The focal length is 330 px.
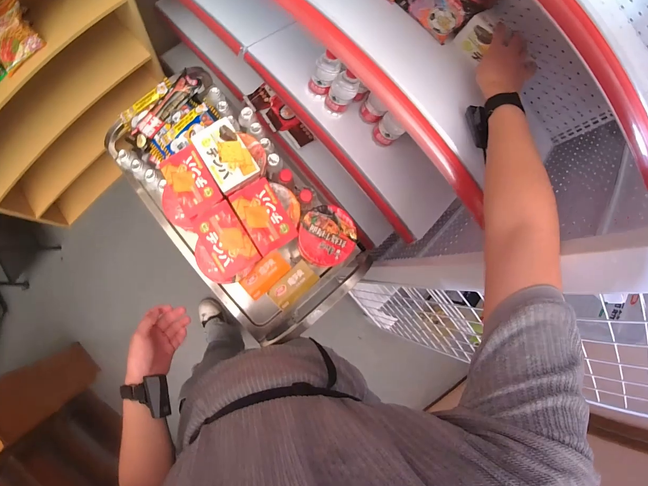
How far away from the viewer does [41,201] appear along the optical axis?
977 mm

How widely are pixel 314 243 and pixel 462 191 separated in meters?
0.358

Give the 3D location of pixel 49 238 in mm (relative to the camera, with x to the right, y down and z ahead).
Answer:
(-1428, 10, 1253)

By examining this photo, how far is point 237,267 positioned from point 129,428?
394 mm

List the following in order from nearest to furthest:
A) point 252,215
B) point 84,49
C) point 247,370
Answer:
1. point 247,370
2. point 252,215
3. point 84,49

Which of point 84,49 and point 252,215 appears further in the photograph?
point 84,49

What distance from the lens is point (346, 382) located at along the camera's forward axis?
1.630 ft

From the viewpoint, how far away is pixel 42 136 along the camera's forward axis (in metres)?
0.773

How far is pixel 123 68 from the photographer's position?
0.860m

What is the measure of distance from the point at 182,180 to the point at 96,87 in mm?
657

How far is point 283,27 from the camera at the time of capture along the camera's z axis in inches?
28.28

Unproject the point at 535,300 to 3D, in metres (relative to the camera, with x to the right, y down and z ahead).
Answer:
(0.190, 0.054, 0.243)

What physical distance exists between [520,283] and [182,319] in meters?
0.513

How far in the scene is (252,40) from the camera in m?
0.743

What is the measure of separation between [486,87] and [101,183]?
1652 mm

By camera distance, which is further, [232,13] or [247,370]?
[232,13]

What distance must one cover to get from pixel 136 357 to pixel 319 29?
0.619 metres

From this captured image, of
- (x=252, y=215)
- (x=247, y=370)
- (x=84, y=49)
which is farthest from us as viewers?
(x=84, y=49)

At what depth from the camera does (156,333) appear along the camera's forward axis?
0.507m

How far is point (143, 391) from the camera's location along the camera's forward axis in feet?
1.320

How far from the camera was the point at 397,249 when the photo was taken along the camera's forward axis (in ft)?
3.964

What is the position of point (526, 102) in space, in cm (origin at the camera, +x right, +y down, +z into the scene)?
(45.8, -29.3, 56.7)
